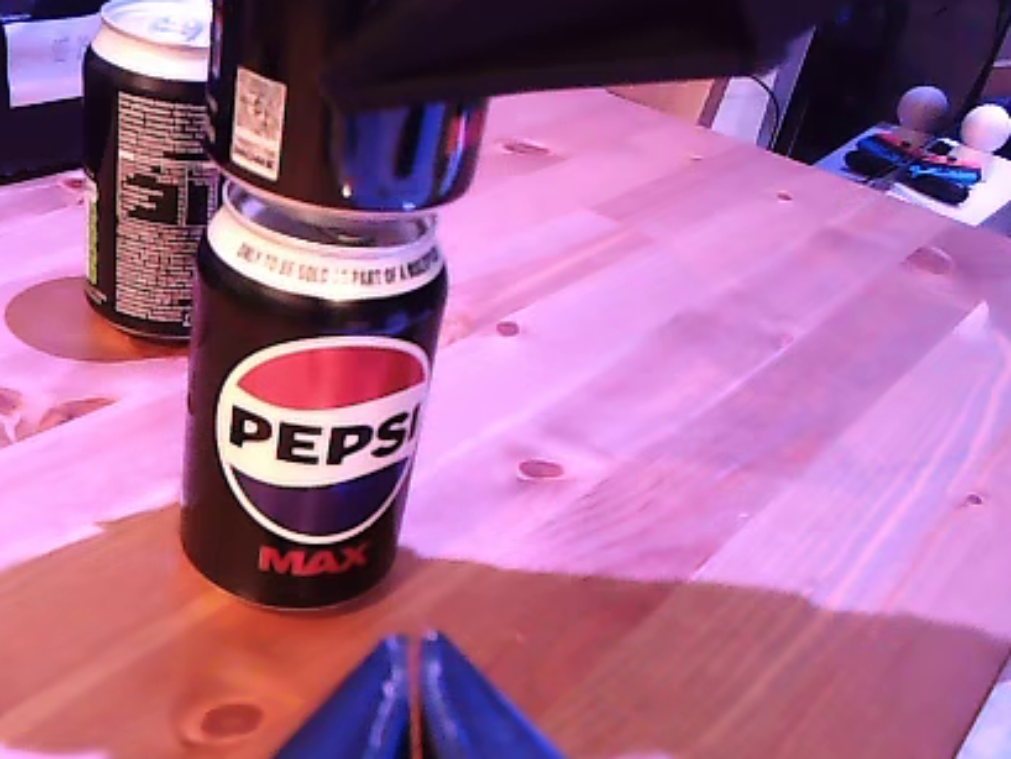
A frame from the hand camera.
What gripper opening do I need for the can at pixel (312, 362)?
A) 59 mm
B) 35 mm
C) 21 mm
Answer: A) 59 mm
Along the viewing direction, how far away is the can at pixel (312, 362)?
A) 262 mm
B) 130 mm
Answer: A) 262 mm
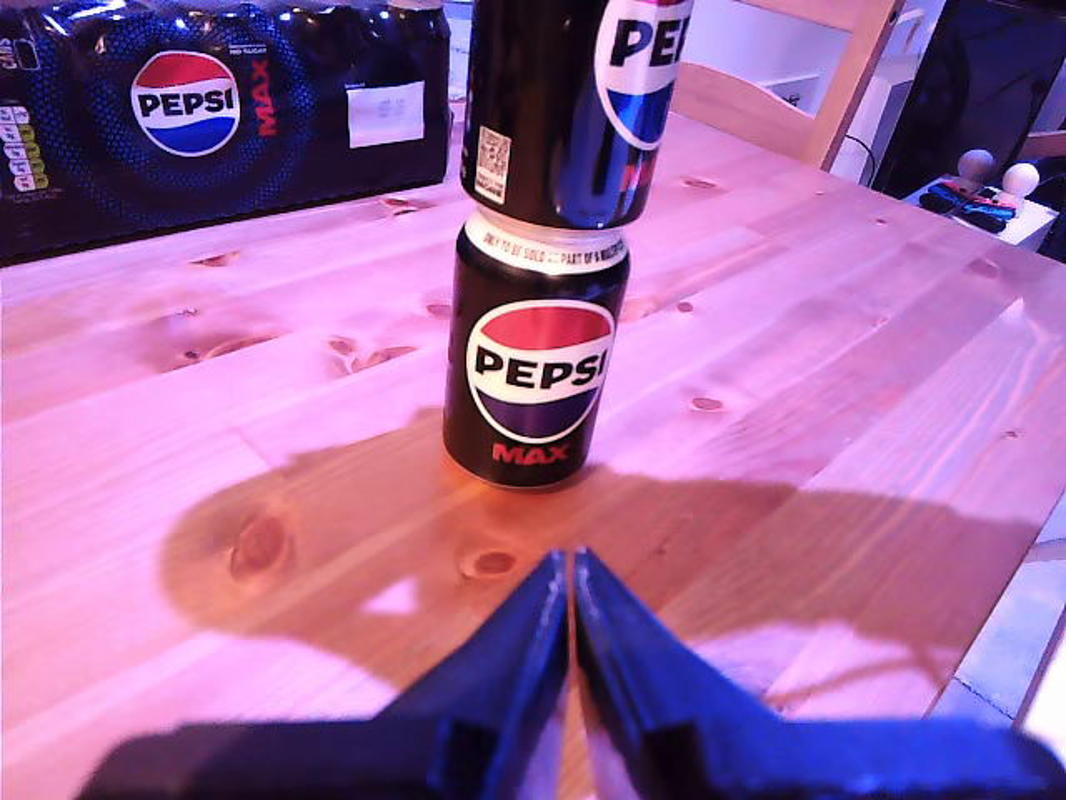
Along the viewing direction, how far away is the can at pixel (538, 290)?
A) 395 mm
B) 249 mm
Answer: B) 249 mm
